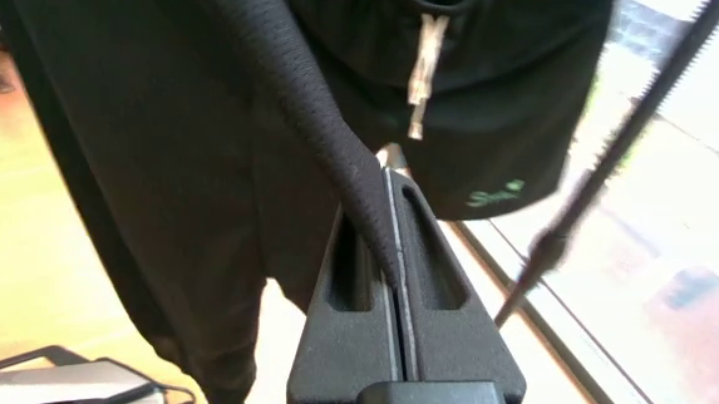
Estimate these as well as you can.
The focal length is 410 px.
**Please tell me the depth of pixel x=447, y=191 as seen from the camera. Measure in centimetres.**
Roughly 68.0 centimetres.

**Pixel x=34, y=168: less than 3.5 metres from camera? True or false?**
true

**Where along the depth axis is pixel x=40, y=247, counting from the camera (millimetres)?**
Depth: 1221 millimetres.

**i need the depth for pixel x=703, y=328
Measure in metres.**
Pixel x=703, y=328 sits about 0.997 metres away.

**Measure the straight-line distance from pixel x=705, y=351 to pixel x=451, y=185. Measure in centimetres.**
I get 87.3 centimetres.

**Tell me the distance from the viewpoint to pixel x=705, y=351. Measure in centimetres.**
100.9 centimetres.

